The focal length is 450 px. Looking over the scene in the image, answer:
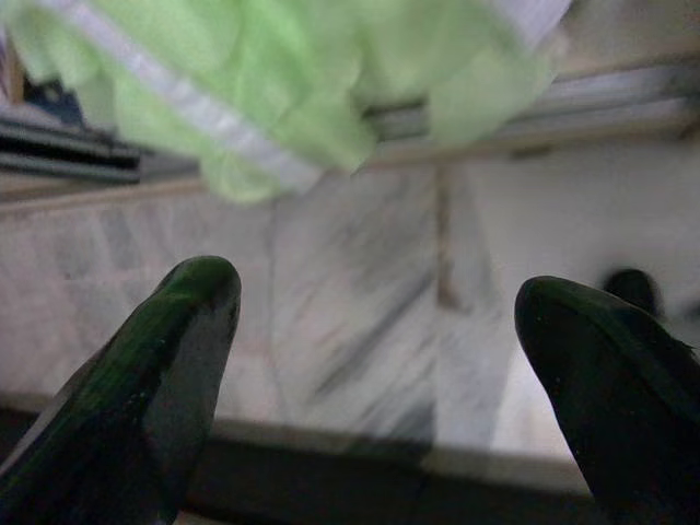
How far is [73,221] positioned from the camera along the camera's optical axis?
0.942 meters

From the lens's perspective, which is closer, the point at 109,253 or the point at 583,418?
the point at 583,418

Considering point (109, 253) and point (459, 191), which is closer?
point (459, 191)

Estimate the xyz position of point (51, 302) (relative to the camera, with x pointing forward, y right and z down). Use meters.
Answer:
(1.032, -0.707, 0.096)

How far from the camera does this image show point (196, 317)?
0.243 feet

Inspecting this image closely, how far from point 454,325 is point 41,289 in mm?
974

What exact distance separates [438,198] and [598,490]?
587mm

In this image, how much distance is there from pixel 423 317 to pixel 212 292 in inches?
24.01

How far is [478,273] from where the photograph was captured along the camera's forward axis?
2.092ft

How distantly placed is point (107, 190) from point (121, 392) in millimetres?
904

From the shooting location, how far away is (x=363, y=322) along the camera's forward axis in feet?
2.330

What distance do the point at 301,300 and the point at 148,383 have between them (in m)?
0.703

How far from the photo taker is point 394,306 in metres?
0.689

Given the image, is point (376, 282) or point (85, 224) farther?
point (85, 224)

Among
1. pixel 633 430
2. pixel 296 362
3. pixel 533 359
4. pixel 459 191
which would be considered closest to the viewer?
pixel 633 430

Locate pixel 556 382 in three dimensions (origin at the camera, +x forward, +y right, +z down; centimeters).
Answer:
(8.8, 4.0, 2.4)

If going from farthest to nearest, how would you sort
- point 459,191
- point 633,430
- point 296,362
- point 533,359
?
point 296,362 → point 459,191 → point 533,359 → point 633,430

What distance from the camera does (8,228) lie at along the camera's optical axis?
42.00 inches

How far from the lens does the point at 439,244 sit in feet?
2.145

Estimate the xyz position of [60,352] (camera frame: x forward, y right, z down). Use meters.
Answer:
(1.047, -0.696, 0.216)

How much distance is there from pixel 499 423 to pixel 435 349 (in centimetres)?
13.8

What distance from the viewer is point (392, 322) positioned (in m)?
0.692

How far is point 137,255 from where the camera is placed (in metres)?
0.860
